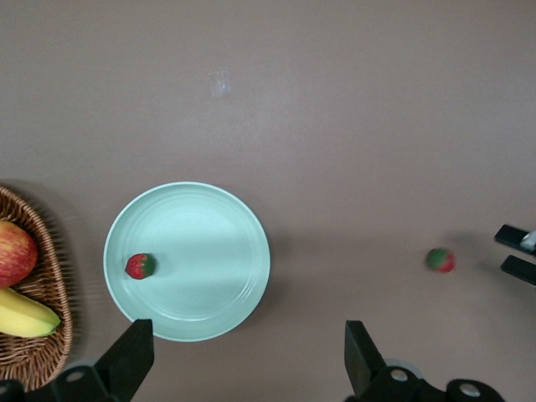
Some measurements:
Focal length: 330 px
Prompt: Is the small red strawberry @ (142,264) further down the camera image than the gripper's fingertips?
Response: No.

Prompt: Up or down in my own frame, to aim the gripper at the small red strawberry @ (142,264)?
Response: In the gripper frame, pointing straight at the small red strawberry @ (142,264) requires the gripper to move down.

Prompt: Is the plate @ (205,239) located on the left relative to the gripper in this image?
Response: yes

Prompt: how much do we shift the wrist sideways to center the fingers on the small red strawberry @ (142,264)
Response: Estimate: 14.1 cm left.

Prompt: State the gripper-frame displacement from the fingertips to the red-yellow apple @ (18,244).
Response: Move 26.1 cm left, 0.3 cm up and 18.2 cm forward.

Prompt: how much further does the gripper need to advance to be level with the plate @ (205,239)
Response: Around 24.6 cm to go.

